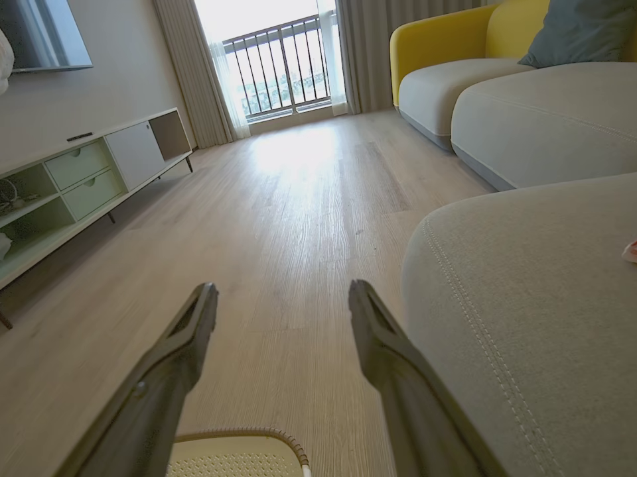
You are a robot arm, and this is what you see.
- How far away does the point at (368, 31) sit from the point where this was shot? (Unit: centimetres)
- Maybe 295 centimetres.
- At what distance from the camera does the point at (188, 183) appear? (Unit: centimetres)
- Maybe 223 centimetres.
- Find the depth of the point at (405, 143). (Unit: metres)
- Around 2.00 metres.
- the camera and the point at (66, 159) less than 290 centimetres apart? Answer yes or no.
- Yes
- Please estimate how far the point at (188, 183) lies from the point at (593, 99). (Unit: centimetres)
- They're about 211 centimetres apart.
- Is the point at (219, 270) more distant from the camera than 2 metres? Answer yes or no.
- No
